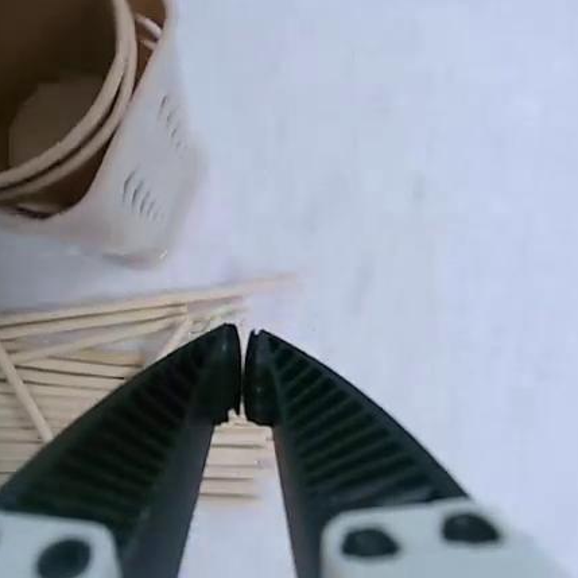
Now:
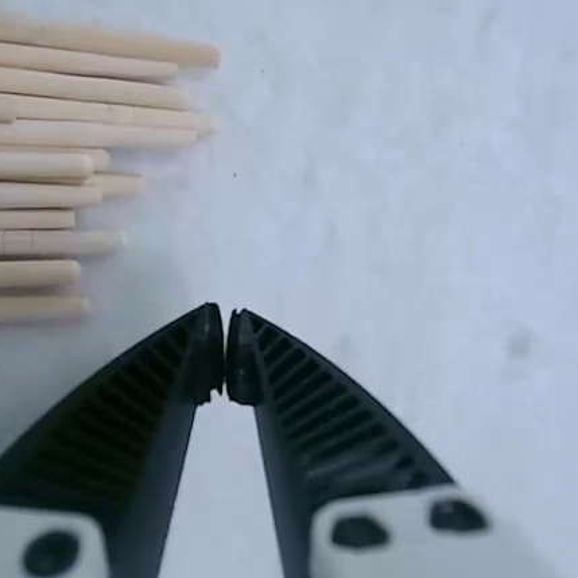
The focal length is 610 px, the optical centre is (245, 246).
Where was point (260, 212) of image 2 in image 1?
hidden
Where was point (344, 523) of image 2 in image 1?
on the gripper
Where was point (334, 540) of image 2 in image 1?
on the gripper
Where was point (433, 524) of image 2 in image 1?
on the gripper
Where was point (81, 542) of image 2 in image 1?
on the gripper
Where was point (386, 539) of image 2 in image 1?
on the gripper
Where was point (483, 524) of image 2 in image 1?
on the gripper
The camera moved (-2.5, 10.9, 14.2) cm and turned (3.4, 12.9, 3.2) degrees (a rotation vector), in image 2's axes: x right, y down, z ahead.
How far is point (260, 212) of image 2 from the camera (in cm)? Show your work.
In image 1: hidden, so can't triangulate
Estimated depth ~ 15.7 cm
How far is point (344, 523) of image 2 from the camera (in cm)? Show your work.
In image 1: it moves with the camera, so can't triangulate
Estimated depth ~ 7.5 cm
